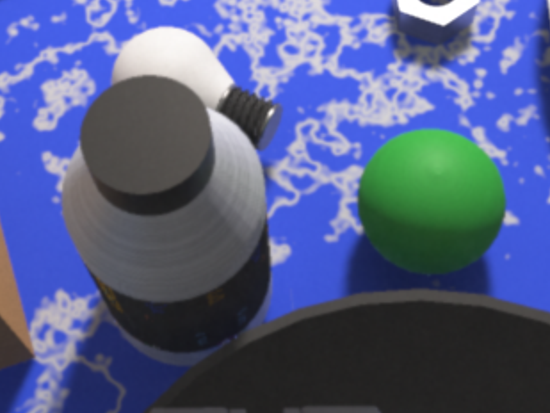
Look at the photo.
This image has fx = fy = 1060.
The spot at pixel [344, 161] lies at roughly 35.0cm from the camera.
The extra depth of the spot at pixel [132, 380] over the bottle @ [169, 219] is 7.7cm.
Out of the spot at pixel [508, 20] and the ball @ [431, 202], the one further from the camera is the spot at pixel [508, 20].
